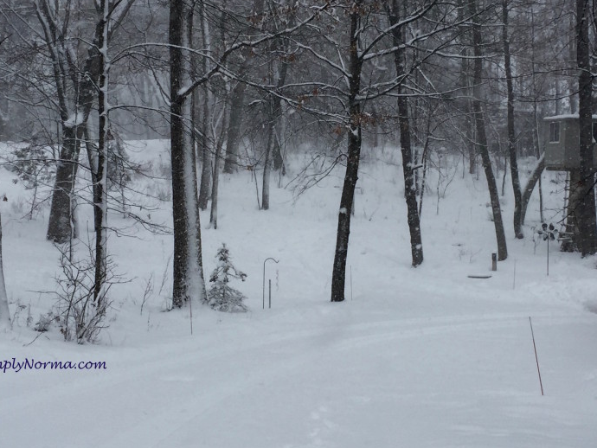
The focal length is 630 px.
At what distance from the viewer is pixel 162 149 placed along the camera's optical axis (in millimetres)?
37748

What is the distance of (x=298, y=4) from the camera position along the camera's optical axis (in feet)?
39.2

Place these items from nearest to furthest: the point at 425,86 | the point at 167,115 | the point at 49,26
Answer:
1. the point at 167,115
2. the point at 49,26
3. the point at 425,86

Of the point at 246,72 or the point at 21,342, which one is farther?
the point at 246,72

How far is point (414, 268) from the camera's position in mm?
21146

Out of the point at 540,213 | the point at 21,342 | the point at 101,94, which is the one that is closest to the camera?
the point at 21,342

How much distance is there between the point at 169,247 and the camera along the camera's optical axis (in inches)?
835

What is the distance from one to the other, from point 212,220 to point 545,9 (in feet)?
52.0

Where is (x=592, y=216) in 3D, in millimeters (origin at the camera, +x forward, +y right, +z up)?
(22548, 10520, 271)

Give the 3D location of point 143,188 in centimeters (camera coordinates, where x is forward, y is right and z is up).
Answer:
(2965, -726, 165)

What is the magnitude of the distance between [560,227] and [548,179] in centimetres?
1127

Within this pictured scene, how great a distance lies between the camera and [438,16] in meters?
16.4

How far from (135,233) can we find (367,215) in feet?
34.4

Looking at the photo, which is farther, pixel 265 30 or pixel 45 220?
pixel 45 220

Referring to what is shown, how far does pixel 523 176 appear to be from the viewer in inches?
1450

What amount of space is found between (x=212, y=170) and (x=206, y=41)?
9434 millimetres

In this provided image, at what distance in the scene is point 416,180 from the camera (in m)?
27.0

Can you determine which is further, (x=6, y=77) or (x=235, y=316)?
(x=6, y=77)

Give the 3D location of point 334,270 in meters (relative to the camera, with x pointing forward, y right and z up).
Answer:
(14.39, 0.82, -1.04)

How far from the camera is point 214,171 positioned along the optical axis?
2345cm

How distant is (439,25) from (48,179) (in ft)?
40.0

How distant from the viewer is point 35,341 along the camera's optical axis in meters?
8.35

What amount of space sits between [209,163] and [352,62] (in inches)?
547
